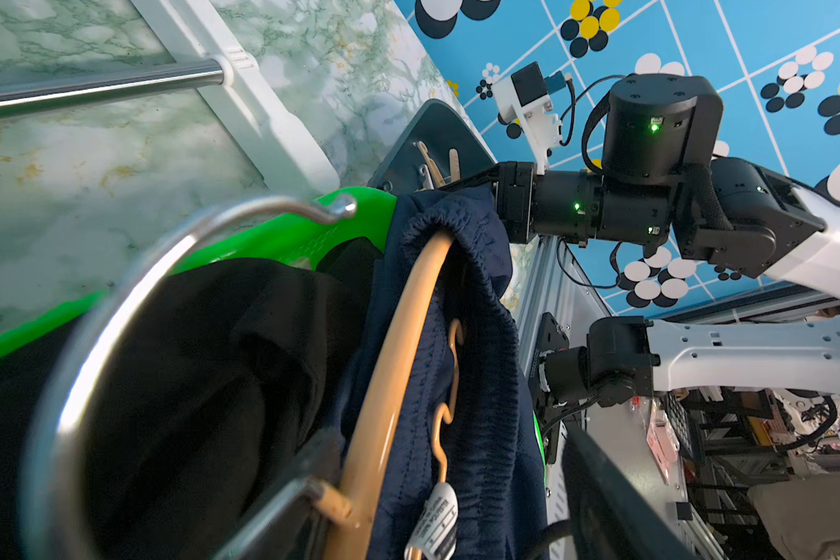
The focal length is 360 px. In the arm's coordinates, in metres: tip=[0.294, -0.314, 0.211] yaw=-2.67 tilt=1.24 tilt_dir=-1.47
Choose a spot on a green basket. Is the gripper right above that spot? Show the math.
Green basket: at (291, 240)
Going straight down, the gripper lands at: (200, 485)
Offset right in the picture ≈ -0.019 m, ignoring height (the point only appears right of the landing spot because of the viewpoint)
Offset up in the picture ≈ 0.105 m
Picture right, in the arm's axes = (cos(yaw), sin(yaw)) = (cos(-2.67), sin(-2.67)) = (-0.891, -0.454)
Picture up, in the arm's axes = (-sin(yaw), cos(yaw)) = (0.454, -0.891)
Move = offset right * picture right + offset up * picture up = -0.019 * (-0.891, -0.454) + 0.105 * (0.454, -0.891) = (0.065, -0.085) m
Target = tip + move = (0.294, -0.314) + (0.065, -0.085) = (0.359, -0.399) m
Length of the move = sqrt(0.065^2 + (-0.085)^2) = 0.107 m
Lined up (within 0.02 m)? 0.107 >= 0.02, so no
